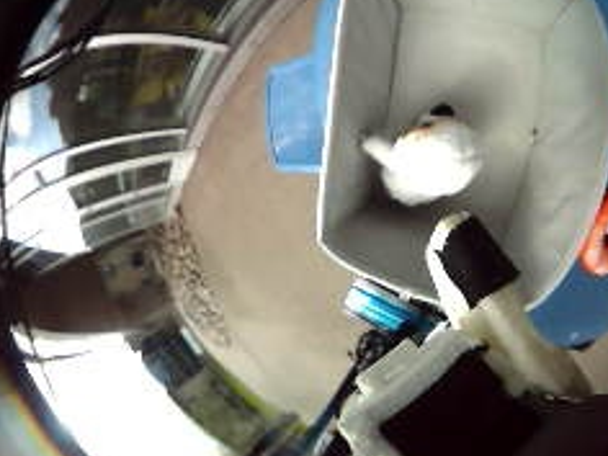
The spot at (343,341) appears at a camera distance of 1.90 metres.
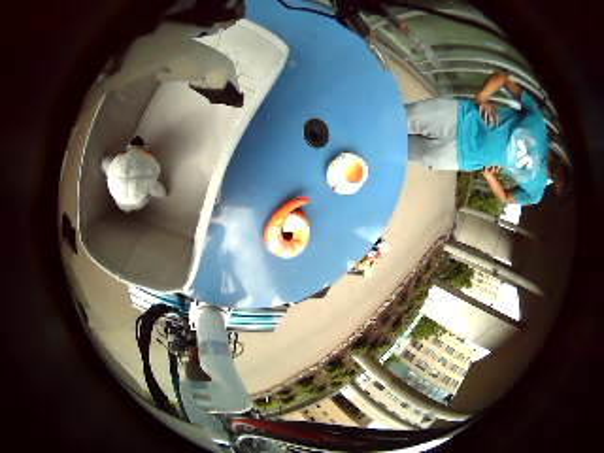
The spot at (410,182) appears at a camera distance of 2.16 metres.
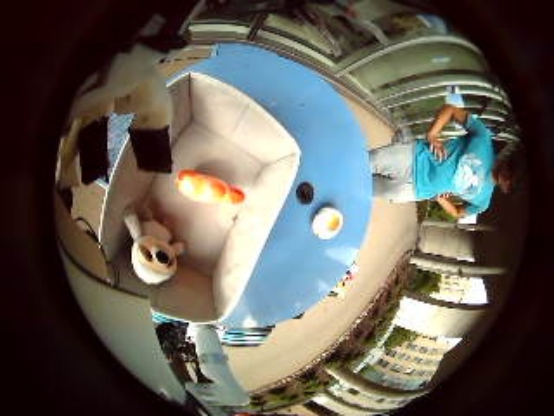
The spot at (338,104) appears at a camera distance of 0.51 metres.
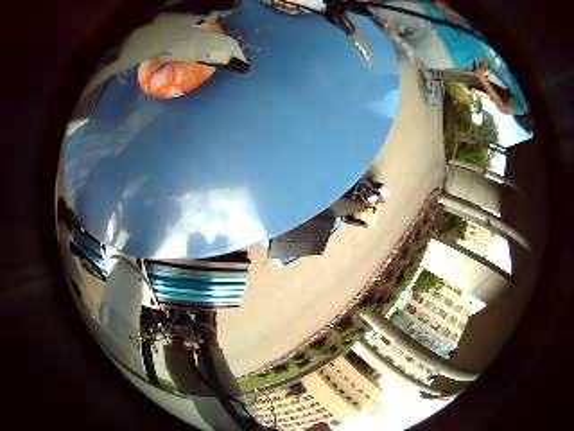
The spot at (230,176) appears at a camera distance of 0.16 metres.
